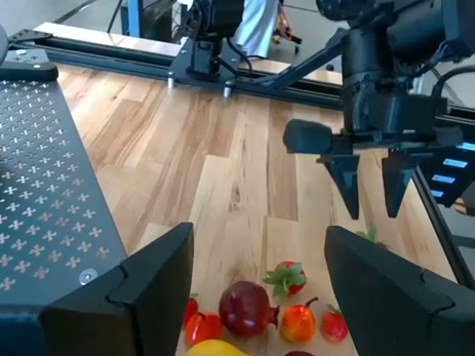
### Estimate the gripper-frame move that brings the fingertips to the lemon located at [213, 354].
24 mm left, 157 mm down and 103 mm forward

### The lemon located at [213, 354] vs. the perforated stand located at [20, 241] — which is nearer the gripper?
the perforated stand

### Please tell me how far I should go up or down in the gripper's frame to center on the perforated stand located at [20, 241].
40 mm down

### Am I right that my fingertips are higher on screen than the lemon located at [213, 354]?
yes

